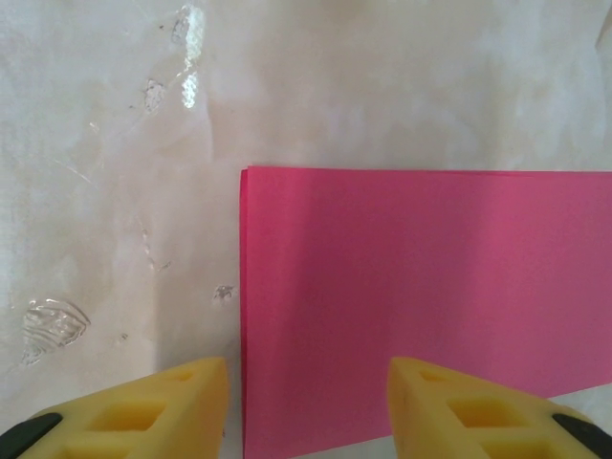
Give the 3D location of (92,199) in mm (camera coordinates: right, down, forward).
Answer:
(-51, -8, 89)

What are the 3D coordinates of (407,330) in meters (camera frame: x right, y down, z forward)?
(0.035, 0.034, 0.131)

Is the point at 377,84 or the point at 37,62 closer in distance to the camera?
the point at 37,62

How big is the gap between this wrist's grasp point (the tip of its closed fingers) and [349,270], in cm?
3.6

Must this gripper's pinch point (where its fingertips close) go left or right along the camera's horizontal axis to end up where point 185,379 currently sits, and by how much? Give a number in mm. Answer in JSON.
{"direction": "left", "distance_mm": 26}

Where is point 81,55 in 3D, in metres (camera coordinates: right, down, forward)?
(-0.050, -0.040, 0.083)

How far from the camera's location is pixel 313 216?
0.109 metres

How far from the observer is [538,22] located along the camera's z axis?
0.122 meters

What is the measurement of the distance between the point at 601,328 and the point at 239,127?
0.182 m

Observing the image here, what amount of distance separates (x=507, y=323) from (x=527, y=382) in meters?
0.035

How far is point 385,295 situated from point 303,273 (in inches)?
1.23

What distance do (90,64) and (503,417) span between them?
11.2cm

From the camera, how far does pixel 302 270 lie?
11.1 centimetres

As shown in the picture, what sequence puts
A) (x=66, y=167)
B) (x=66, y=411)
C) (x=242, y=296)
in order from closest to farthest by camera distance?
1. (x=66, y=411)
2. (x=66, y=167)
3. (x=242, y=296)

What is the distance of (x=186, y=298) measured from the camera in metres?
0.102

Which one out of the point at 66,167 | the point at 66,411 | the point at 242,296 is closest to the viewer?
the point at 66,411

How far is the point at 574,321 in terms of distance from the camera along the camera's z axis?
162 millimetres

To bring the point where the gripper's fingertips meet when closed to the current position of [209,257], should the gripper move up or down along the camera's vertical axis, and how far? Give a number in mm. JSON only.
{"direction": "up", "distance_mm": 29}

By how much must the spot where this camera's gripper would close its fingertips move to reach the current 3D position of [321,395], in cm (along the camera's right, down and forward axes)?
(0.5, 1.8, 3.1)

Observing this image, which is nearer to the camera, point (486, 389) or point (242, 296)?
point (486, 389)

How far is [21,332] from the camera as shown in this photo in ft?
0.296

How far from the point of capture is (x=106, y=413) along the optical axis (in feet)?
0.220

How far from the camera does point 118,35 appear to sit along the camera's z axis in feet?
0.276

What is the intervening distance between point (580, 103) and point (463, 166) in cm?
5.6

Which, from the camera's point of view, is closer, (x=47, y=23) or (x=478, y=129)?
(x=47, y=23)

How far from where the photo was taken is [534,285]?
0.148m

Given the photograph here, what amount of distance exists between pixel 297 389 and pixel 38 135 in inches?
3.91
